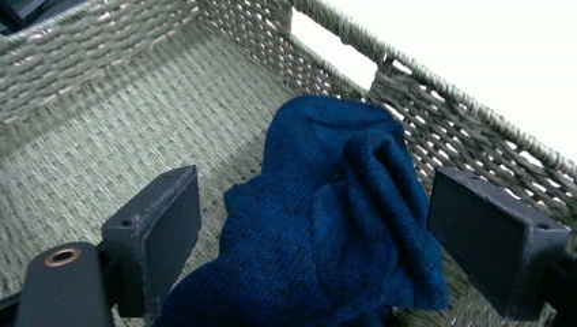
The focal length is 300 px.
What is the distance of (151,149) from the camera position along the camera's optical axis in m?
0.270

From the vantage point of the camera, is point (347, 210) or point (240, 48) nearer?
point (347, 210)

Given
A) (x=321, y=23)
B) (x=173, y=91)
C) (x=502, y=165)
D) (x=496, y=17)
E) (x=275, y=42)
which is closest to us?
(x=502, y=165)

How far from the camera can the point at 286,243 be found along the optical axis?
13.4cm

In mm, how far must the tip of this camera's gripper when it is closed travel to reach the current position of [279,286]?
49

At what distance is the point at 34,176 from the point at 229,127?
0.173 m

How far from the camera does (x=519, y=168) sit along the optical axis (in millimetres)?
162

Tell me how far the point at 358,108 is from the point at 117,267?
164 mm

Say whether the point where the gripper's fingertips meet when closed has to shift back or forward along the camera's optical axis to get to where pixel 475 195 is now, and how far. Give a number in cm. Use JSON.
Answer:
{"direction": "back", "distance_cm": 3.7}

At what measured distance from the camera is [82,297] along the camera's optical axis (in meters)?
0.050

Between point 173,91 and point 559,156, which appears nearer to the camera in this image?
point 559,156

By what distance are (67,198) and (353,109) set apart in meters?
0.245

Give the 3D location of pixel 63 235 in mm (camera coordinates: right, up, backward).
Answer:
(-181, -57, -235)

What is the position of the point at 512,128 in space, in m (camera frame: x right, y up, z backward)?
(0.115, 0.018, -0.150)

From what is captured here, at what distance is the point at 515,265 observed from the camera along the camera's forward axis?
6.6 centimetres

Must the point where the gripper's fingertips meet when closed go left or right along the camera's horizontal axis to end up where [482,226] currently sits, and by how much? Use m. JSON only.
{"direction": "right", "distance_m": 0.040}

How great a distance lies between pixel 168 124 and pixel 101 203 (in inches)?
3.53

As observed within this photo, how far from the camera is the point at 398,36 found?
344 millimetres

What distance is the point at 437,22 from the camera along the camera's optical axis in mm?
355

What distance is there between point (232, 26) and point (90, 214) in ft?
0.719

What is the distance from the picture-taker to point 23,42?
0.800ft

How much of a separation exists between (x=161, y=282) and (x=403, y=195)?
110mm

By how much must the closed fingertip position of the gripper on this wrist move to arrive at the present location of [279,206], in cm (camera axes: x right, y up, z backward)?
(-1.4, -1.4, -3.4)

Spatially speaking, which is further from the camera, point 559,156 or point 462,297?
point 462,297

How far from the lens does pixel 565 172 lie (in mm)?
143

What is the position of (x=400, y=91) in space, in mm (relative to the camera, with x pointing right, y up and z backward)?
(72, 46, -188)

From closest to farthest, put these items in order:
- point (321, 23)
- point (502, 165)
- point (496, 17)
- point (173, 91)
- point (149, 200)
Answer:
1. point (149, 200)
2. point (502, 165)
3. point (321, 23)
4. point (173, 91)
5. point (496, 17)
